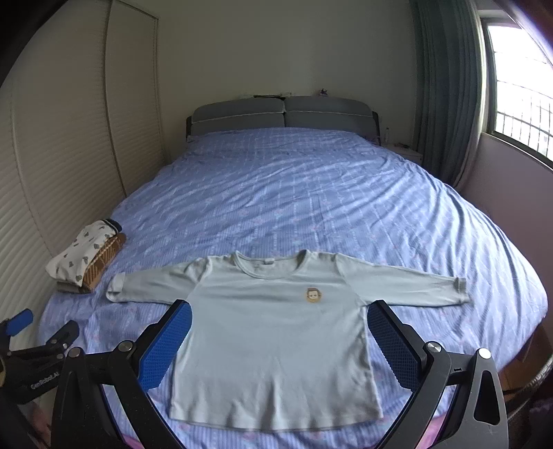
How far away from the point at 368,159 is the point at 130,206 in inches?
52.36

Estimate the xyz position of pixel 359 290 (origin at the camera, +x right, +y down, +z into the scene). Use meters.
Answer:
(0.163, 0.108, 0.404)

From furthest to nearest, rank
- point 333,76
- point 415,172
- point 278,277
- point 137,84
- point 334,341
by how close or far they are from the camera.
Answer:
point 333,76 > point 137,84 > point 415,172 > point 278,277 > point 334,341

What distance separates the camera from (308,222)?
22.97 inches

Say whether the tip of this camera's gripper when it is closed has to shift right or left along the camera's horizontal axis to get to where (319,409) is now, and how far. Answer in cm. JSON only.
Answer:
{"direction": "right", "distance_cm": 6.0}

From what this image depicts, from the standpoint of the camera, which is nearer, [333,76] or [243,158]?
[243,158]

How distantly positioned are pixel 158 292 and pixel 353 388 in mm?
425

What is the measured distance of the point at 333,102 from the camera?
170.2 centimetres

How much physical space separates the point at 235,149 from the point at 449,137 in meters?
1.91

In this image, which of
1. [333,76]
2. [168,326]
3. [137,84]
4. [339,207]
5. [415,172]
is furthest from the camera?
[333,76]

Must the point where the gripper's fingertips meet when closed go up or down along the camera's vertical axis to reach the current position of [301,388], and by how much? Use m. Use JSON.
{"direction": "down", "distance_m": 0.198}

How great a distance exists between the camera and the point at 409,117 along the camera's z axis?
1.89m

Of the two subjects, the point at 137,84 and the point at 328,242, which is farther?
the point at 137,84

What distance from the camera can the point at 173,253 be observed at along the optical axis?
19.71 inches

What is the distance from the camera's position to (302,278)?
1.442ft

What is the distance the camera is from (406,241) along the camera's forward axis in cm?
51.8

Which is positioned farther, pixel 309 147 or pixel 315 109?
pixel 315 109

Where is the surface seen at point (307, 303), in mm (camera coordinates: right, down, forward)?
(53, 125, 395)

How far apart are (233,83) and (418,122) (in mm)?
2087

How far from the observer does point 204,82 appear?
1.71 meters

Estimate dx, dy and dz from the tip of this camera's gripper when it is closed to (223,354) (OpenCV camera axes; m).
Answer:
(-0.095, 0.161, 0.185)

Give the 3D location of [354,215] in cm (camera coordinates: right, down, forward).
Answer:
(22.7, -6.9, 61.3)

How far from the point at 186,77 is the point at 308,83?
131.1cm

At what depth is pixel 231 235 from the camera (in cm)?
55.3

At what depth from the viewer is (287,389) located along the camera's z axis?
0.886 feet

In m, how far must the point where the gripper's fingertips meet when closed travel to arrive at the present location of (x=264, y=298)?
0.28

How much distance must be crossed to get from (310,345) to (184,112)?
8.067 ft
